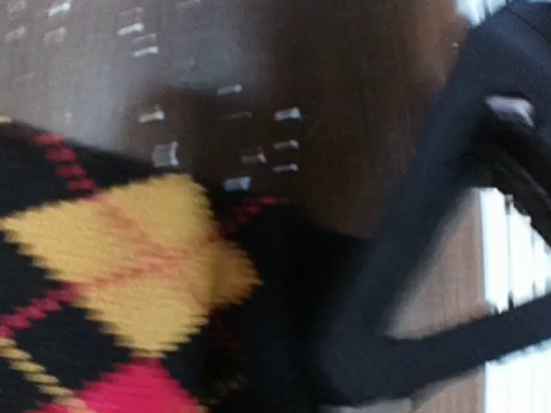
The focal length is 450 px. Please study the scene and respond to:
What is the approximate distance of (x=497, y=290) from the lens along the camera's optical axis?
183 millimetres

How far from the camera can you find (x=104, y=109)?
88mm

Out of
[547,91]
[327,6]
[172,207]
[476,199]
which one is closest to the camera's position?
[547,91]

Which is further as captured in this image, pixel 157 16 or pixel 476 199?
pixel 476 199

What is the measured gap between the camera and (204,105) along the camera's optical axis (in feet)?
0.337

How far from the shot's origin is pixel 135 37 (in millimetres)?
93

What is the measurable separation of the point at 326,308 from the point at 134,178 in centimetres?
4.7

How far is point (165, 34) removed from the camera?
0.320ft

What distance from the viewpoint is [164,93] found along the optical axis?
3.81 inches

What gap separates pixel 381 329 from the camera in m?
0.082

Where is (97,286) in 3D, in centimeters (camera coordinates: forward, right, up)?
(7.9, -3.3, -1.4)

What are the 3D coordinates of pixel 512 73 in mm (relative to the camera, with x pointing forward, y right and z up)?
(73, 42, 26)

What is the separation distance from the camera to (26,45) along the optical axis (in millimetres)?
78

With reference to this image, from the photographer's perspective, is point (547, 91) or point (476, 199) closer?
point (547, 91)

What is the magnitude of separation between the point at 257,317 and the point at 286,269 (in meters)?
0.012

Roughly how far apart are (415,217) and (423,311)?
0.078 meters

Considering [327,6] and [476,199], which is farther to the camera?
[476,199]

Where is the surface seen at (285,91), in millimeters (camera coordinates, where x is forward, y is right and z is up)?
(118, 2, 30)

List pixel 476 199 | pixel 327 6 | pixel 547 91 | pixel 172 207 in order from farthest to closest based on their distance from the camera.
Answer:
1. pixel 476 199
2. pixel 327 6
3. pixel 172 207
4. pixel 547 91

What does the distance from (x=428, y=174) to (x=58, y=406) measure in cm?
8.0

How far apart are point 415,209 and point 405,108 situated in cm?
8.1

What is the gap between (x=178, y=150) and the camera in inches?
3.86

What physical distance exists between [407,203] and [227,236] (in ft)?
0.125
